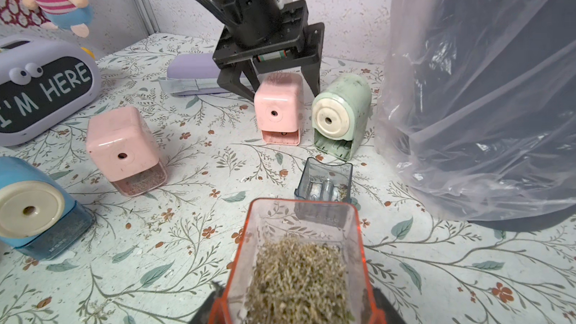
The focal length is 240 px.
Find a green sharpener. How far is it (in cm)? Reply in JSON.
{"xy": [341, 104], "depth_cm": 26.1}
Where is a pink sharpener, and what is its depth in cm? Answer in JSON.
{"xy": [121, 143], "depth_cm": 25.0}
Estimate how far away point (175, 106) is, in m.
0.432
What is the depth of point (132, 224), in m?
0.272
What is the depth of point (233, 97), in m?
0.444
